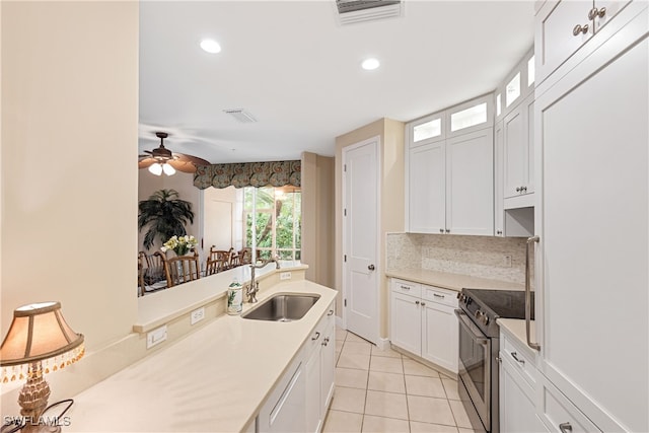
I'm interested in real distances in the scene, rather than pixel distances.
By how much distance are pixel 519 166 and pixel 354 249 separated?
6.82ft

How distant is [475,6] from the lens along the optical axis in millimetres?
1565

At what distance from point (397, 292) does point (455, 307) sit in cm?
71

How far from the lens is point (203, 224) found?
6246 mm

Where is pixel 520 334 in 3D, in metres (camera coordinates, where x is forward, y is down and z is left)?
(1.47, 0.60, -1.00)

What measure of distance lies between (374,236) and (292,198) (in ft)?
10.7

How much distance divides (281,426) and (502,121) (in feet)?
8.56

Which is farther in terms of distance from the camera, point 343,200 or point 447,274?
point 343,200

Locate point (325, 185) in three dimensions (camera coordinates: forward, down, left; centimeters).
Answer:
(514, -56, -1)

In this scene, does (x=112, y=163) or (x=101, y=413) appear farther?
(x=112, y=163)

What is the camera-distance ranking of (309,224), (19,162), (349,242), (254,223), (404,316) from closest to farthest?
(19,162)
(404,316)
(349,242)
(309,224)
(254,223)

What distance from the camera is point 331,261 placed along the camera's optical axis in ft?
17.0

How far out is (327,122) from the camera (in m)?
3.45

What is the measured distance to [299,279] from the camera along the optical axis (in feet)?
9.28

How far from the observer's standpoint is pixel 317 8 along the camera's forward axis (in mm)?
1593

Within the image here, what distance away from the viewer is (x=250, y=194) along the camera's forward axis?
672cm

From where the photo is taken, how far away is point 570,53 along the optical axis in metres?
1.05

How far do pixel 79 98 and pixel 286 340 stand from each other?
51.3 inches

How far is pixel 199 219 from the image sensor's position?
20.4 feet

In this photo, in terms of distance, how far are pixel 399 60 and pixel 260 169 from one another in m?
4.00

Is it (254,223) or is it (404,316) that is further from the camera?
(254,223)

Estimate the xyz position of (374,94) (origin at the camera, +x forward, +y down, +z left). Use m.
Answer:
(2.69, -1.14, -0.47)

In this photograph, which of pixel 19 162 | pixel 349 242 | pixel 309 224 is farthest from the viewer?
pixel 309 224
